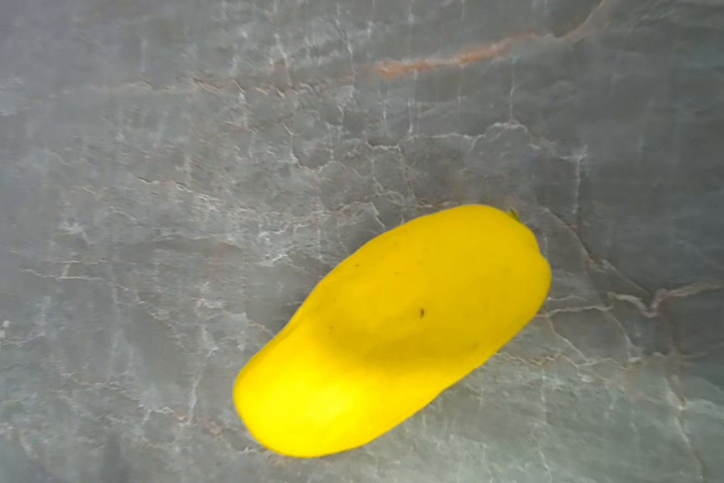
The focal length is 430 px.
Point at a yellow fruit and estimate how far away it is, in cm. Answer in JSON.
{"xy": [434, 295], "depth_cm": 12.6}
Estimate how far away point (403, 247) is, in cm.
13.6
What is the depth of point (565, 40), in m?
0.155
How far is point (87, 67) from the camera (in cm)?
29.3
